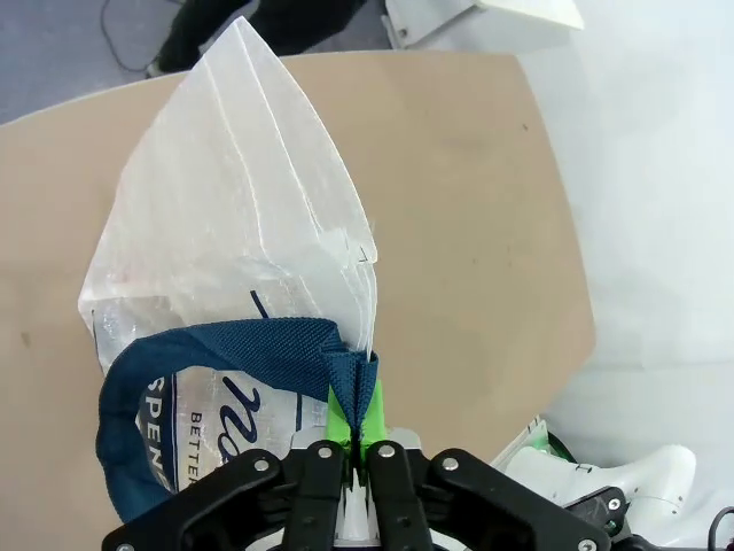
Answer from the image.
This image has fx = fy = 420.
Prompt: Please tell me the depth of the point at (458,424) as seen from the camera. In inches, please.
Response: Approximately 20.7 in.

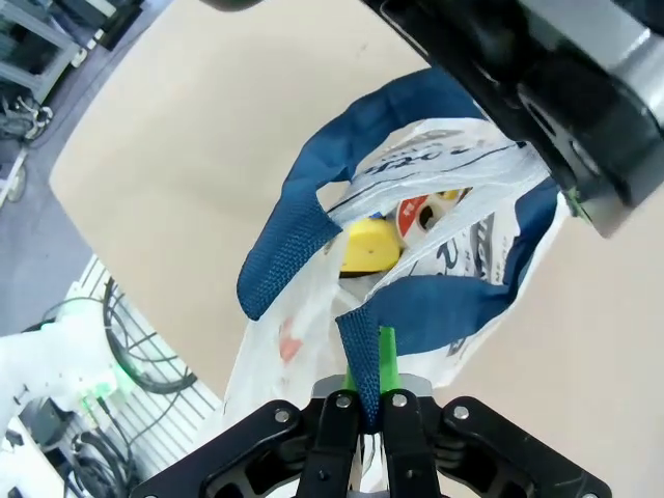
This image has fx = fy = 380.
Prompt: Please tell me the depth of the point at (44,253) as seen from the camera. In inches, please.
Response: Approximately 53.3 in.

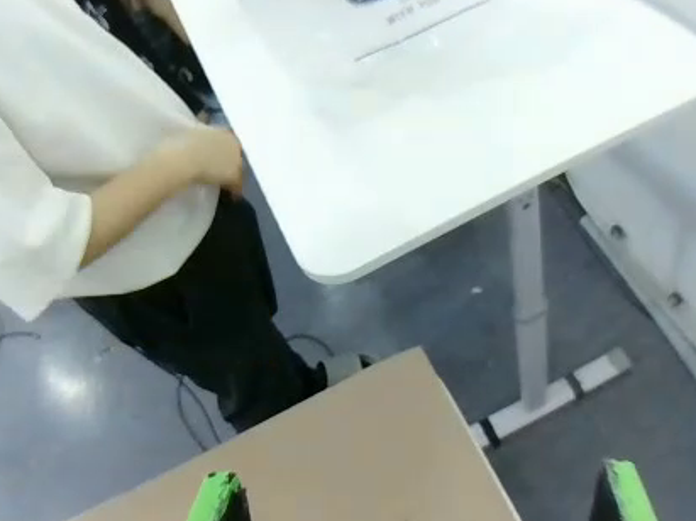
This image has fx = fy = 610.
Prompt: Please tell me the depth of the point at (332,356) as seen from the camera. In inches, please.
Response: Approximately 59.1 in.

